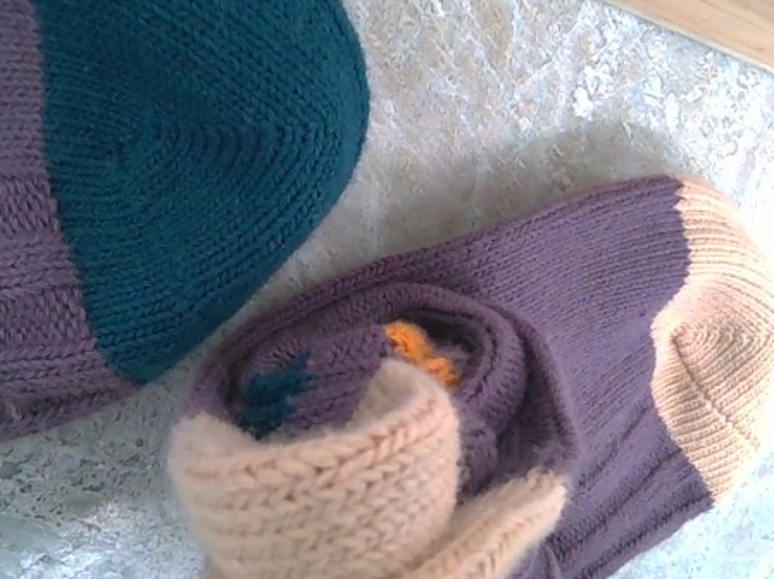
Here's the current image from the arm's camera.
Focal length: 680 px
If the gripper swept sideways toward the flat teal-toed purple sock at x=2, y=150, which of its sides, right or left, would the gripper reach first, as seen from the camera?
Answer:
right
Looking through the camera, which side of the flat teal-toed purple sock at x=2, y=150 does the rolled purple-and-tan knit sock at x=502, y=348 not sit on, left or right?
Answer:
left
